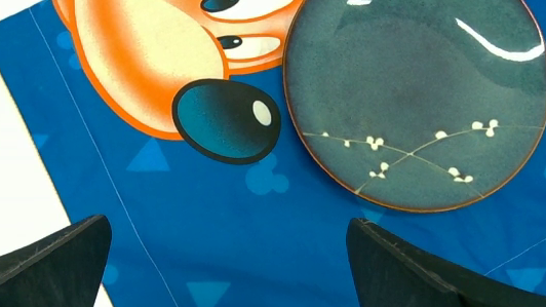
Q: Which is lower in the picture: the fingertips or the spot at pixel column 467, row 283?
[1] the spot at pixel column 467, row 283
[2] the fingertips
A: 1
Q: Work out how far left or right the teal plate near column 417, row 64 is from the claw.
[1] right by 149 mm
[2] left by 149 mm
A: 1
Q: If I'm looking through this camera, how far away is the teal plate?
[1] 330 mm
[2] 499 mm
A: 1
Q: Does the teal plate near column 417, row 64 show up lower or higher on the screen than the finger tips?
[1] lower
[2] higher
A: 2
